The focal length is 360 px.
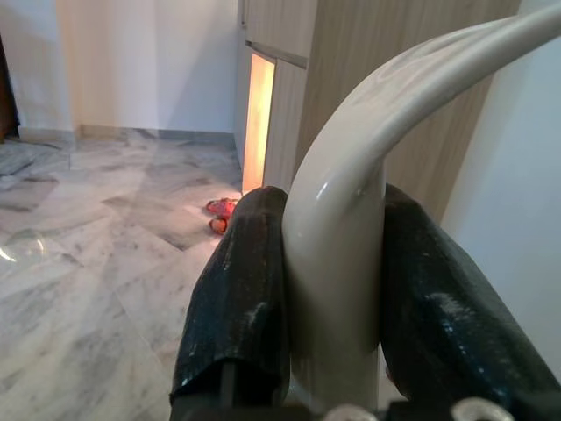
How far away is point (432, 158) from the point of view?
868 millimetres

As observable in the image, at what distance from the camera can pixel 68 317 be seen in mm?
1051

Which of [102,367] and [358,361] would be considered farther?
[102,367]

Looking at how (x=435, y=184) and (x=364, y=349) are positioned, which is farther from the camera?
(x=435, y=184)

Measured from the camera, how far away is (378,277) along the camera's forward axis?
67 mm

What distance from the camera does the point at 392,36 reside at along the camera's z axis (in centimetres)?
76.9

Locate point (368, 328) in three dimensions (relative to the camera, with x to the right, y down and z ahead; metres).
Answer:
(0.017, 0.025, 0.070)

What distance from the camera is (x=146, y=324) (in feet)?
3.48

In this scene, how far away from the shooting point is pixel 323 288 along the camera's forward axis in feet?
0.21

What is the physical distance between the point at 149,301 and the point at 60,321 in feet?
0.81

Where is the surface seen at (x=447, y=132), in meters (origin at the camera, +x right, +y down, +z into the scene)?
(0.391, -0.170, 0.843)

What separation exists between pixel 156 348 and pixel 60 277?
478 millimetres

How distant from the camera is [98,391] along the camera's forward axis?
85.6 cm

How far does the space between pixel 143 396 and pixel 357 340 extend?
96.8 centimetres

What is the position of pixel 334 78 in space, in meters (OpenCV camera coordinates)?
(0.115, -0.275, 0.784)

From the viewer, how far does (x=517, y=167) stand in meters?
0.78

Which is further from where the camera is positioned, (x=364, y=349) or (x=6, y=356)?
(x=6, y=356)

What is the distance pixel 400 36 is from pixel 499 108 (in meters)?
0.28

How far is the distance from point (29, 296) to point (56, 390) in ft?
1.30

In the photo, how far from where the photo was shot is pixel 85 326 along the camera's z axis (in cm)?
102.4

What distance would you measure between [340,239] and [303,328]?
20 millimetres
